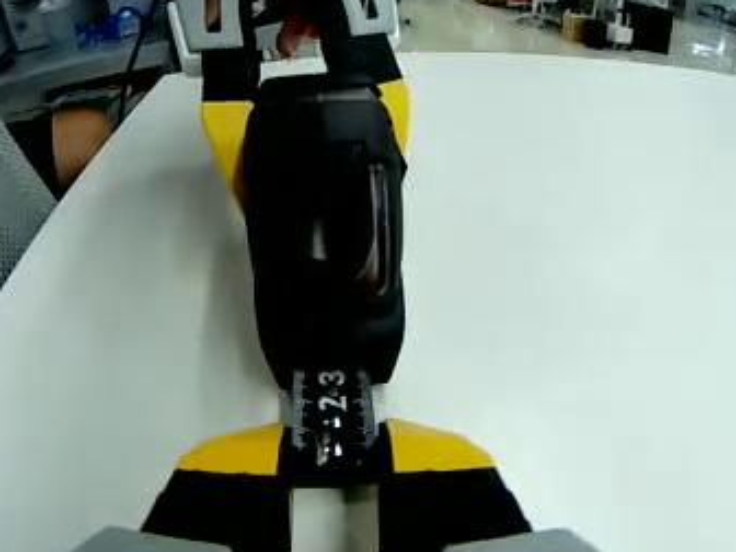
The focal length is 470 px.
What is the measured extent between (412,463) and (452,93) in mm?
353

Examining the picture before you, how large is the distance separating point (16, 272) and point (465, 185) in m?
0.250

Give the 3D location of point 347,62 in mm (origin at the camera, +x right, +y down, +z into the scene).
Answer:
(-8, -88, 176)

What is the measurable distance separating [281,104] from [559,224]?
16.0cm

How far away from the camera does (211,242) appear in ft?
0.701

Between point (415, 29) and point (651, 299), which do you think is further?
point (415, 29)

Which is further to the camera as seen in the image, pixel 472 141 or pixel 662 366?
pixel 472 141

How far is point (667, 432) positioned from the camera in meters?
0.131

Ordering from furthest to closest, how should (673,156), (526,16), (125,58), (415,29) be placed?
1. (526,16)
2. (415,29)
3. (125,58)
4. (673,156)

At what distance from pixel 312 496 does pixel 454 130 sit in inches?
10.48

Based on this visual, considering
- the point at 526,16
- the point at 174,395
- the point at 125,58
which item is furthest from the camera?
the point at 526,16

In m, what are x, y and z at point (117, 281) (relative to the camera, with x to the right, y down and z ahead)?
(-0.113, 0.006, 0.188)

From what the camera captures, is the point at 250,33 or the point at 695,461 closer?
the point at 695,461

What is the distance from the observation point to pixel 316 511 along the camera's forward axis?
0.118 meters

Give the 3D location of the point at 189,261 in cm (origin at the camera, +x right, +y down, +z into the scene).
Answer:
(-8.2, -0.5, 20.2)

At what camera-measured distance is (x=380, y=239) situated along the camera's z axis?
0.129 m

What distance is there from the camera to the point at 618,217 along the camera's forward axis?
22.9 centimetres

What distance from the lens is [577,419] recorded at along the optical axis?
0.460 feet

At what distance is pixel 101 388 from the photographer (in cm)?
14.5

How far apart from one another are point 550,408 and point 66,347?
0.597ft

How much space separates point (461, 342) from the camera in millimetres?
168

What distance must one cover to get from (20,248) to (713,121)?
0.598 m

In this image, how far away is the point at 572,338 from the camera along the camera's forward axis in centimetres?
16.7
